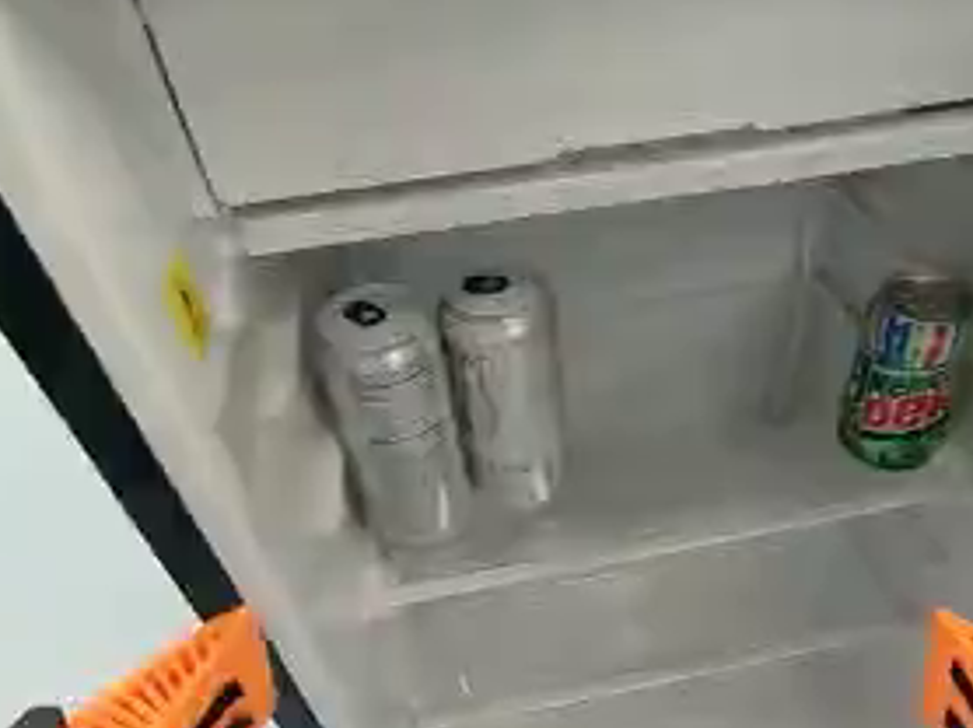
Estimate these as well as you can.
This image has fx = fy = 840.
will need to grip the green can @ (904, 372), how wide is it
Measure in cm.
~6.0 cm
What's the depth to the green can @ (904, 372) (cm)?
~47.9 cm
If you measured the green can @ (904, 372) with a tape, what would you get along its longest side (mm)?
~126 mm
